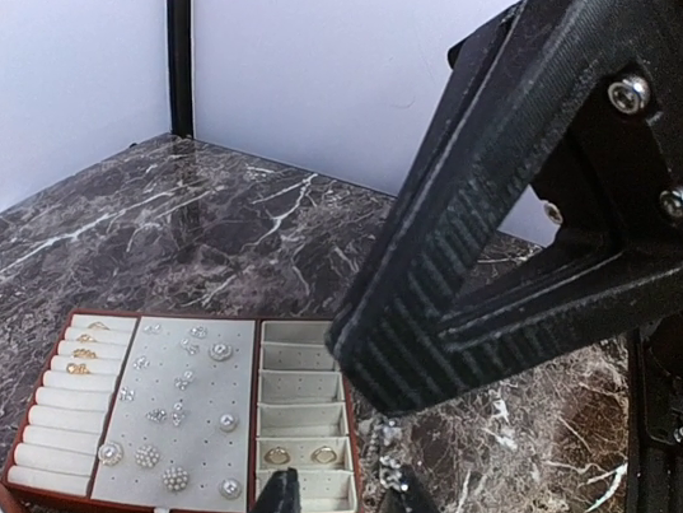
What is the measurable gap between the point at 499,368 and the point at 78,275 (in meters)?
0.41

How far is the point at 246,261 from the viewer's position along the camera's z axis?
0.41 meters

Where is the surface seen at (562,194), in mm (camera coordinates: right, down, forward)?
(49, -14, 87)

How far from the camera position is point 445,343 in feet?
0.21

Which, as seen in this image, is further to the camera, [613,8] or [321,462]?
[321,462]

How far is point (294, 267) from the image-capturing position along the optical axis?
0.41 meters

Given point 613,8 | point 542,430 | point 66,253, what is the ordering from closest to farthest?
point 613,8
point 542,430
point 66,253

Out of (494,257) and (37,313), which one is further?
(494,257)

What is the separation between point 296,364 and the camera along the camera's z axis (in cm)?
29.0

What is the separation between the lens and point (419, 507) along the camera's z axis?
0.233 ft

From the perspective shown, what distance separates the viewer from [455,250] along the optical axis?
61mm

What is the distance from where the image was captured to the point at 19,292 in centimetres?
33.3

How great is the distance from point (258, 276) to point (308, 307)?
0.06 m

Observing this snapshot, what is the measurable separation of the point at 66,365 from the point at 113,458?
8.6 cm

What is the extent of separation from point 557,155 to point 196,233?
0.41 metres

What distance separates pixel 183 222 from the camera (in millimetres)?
451

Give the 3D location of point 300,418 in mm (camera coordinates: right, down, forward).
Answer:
(-24, 97, 251)

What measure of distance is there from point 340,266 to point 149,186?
0.28 metres

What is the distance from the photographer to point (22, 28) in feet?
1.31

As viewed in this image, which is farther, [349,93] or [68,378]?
[349,93]

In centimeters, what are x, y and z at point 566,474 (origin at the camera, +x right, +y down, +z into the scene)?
(15.3, 14.7, 24.4)

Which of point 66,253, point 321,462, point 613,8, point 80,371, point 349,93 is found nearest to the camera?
point 613,8

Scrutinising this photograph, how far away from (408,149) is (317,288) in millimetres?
287
